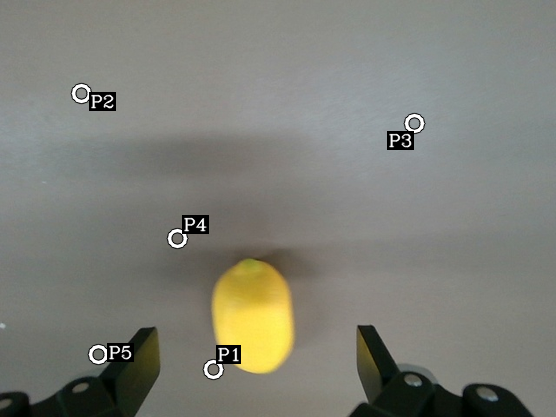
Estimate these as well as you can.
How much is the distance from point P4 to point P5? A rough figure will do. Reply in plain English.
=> That's roughly 0.14 m.
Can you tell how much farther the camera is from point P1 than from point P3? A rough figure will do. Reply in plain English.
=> About 0.05 m.
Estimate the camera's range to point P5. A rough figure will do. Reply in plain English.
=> The depth is 0.30 m.
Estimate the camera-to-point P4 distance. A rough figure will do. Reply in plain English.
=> 0.28 m or so.
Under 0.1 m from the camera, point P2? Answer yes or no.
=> no
